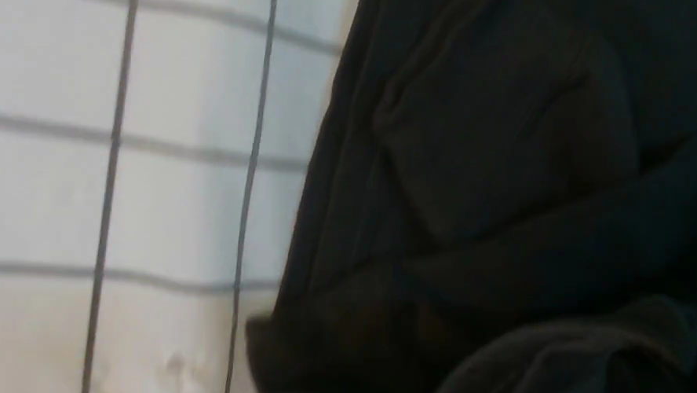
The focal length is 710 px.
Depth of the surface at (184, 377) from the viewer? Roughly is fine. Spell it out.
ten inches
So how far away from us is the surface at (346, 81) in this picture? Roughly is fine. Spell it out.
ten inches
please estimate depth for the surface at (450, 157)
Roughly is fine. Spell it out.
ten inches
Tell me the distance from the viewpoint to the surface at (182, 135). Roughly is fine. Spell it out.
nine inches
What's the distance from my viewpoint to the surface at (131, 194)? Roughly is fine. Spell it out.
nine inches
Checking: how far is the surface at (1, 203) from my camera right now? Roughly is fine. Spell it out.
nine inches
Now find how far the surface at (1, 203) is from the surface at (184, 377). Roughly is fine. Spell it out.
three inches
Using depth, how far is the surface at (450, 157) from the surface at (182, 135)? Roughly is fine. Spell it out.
four inches
